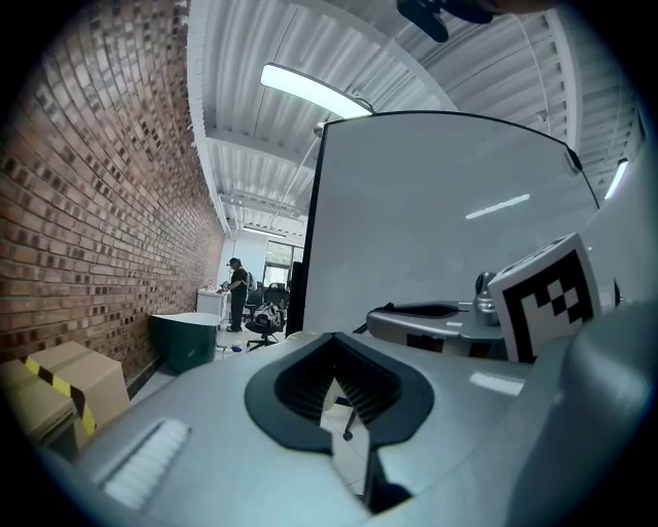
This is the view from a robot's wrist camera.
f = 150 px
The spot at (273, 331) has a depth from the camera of 2.22 m.
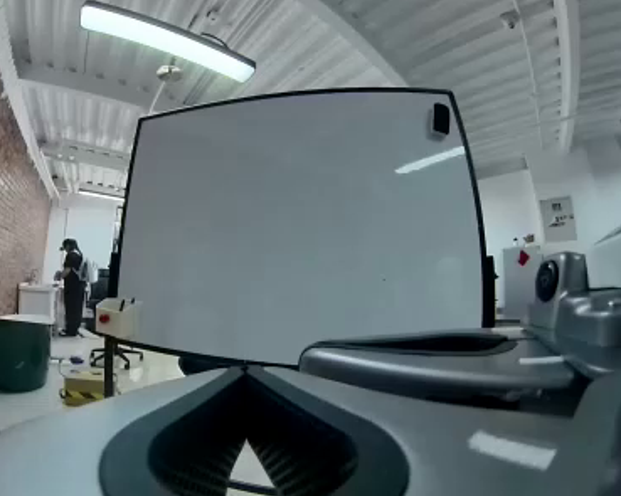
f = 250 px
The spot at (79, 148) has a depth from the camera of 2.53 m.
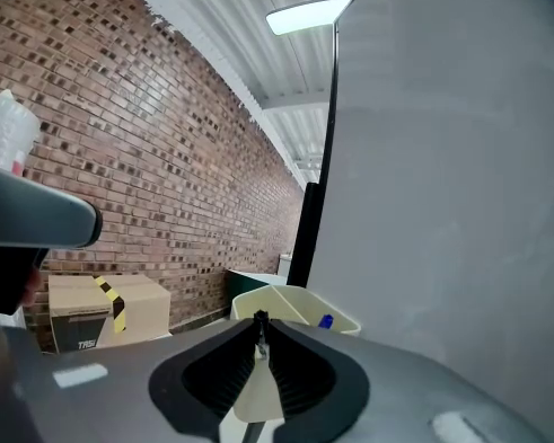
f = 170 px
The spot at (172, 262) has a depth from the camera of 1.18 m.
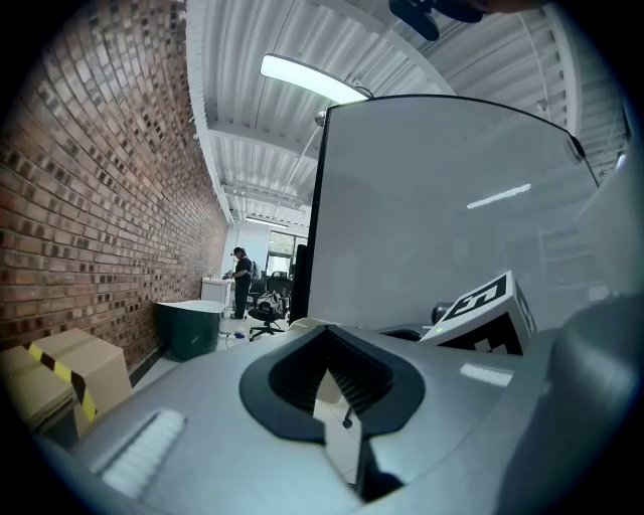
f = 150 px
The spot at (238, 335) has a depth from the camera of 2.11 m.
